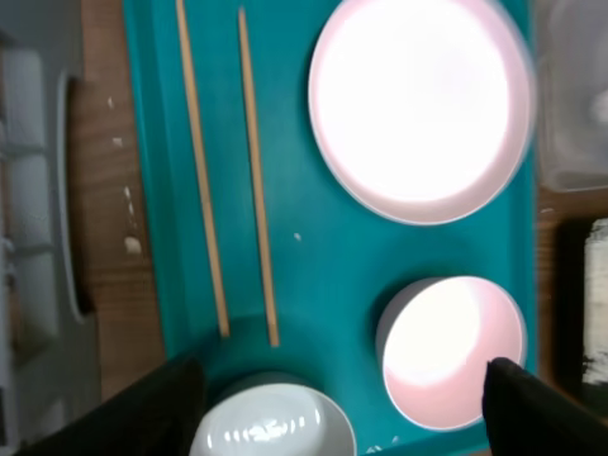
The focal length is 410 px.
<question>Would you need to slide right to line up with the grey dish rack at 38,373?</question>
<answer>No.</answer>
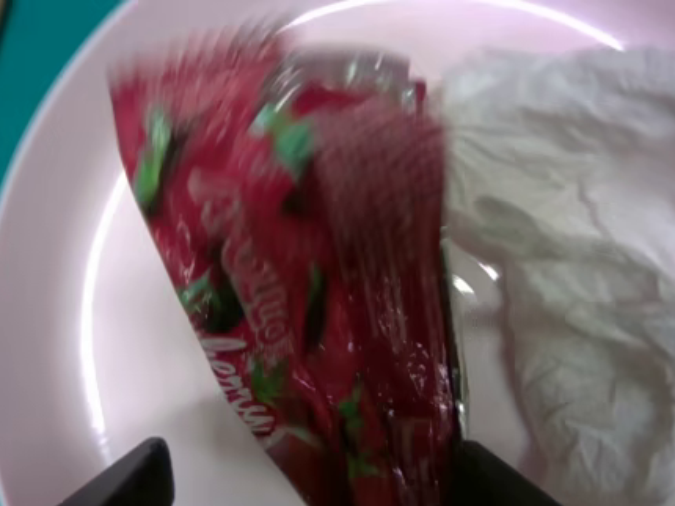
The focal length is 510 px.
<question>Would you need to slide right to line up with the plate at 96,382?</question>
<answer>No.</answer>
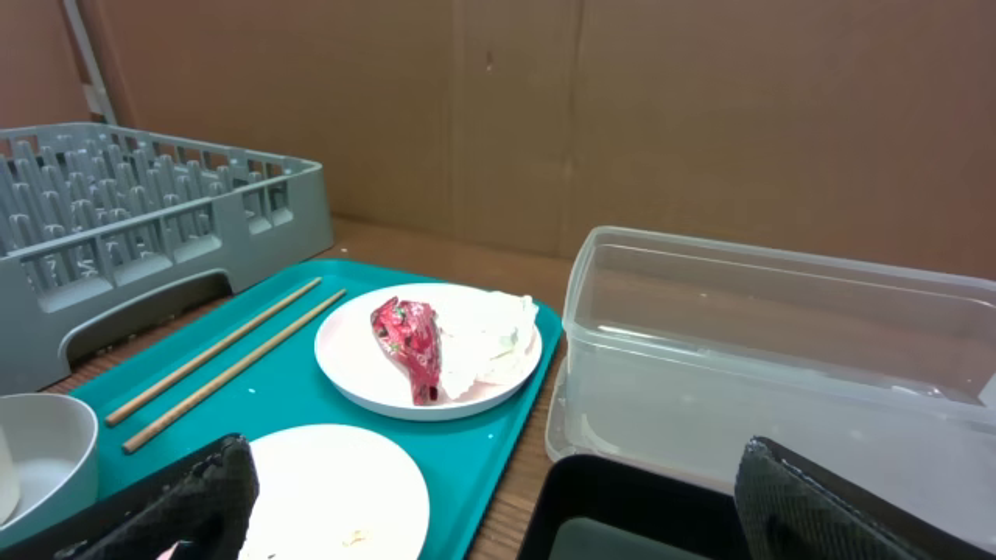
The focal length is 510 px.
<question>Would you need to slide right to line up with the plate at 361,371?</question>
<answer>No.</answer>
